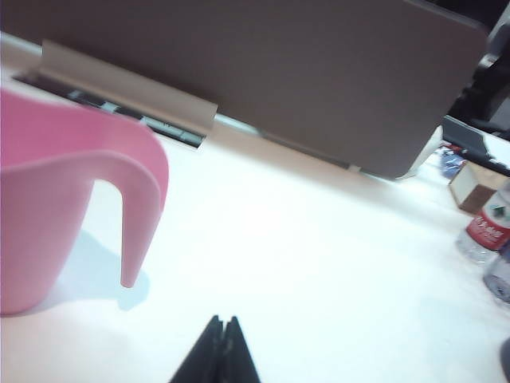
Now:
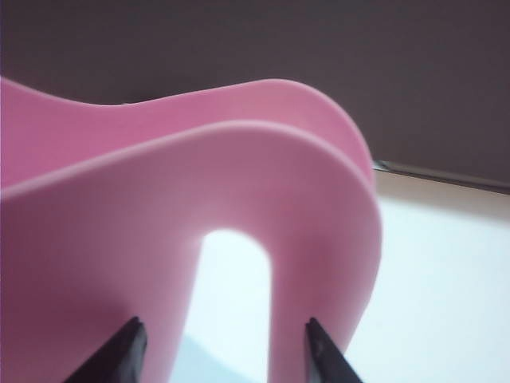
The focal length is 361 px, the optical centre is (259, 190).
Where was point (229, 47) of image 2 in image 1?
[144, 12]
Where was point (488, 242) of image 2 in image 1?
[305, 198]
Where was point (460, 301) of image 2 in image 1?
[268, 231]
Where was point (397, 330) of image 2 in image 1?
[222, 243]
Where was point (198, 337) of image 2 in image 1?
[93, 236]
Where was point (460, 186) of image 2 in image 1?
[309, 156]
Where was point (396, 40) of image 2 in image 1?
[275, 41]
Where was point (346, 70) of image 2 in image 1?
[237, 55]
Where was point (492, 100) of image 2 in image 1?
[333, 99]
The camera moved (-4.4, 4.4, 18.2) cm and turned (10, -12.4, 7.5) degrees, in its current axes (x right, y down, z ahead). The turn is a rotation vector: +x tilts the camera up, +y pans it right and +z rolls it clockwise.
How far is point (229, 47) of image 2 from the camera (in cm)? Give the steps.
Same point in image 1: (144, 12)
Lens distortion: small
Corrected for the turn = (144, 12) rotated by (-10, 12.4, -7.5) degrees = (214, 101)
Shift in y = 101 − 47 = 54 px
Pixels from centre = 101 − 190 = -89 px
Depth = (focal length × move down − pixels from centre × move ahead) / shift = (361 × 4.4 − (-89) × 18.2) / 54 = (1588.4 − (-1619.8)) / 54 = 3208.2 / 54 = 59.4 cm
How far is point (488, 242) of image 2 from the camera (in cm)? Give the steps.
Same point in image 1: (305, 198)
Lens distortion: small
Corrected for the turn = (305, 198) rotated by (-10, 12.4, -7.5) degrees = (395, 252)
Shift in x = 395 − 488 = -93 px
Pixels from centre = 395 − 259 = 136 px
Depth = (focal length × move right − pixels from centre × move ahead) / shift = (361 × (-4.4) − 136 × 18.2) / (-93) = (-1588.4 − 2475.2) / (-93) = -4063.6 / (-93) = 43.7 cm
